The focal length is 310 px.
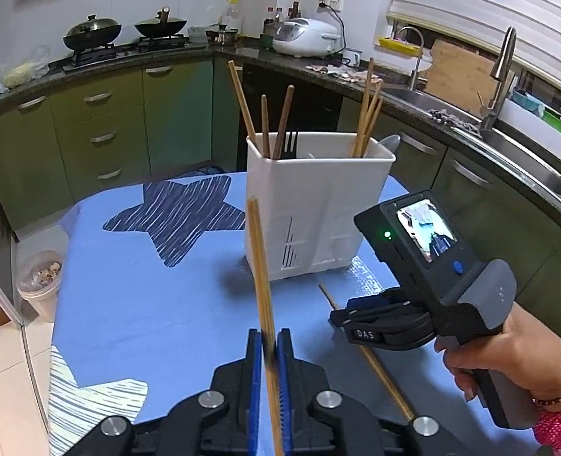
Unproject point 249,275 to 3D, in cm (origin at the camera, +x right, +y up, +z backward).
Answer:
(-3.7, -5.6, -36.4)

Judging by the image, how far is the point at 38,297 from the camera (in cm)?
86.8

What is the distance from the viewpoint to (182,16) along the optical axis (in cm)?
166.5

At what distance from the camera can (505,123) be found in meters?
1.002

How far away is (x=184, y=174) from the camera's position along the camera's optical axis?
184.9cm

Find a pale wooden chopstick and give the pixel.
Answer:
(266, 335)

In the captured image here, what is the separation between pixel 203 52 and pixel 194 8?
654 millimetres

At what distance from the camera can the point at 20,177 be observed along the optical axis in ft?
3.673

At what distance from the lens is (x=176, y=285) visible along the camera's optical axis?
1.108 feet

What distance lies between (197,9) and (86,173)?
133.8cm

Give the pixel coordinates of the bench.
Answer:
[150, 306]

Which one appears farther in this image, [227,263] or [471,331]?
[227,263]

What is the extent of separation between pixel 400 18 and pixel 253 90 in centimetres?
87.2

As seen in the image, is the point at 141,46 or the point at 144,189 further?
the point at 141,46

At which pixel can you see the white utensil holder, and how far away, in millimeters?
(310, 204), 299 millimeters

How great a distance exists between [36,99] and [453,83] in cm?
182.5

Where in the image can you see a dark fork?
(290, 143)

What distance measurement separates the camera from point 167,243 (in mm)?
391

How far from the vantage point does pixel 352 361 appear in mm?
289

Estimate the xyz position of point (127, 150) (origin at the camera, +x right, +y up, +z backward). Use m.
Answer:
(-0.815, 0.435, -1.495)

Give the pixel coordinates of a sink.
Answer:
(518, 149)

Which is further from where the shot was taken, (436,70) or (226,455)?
(436,70)
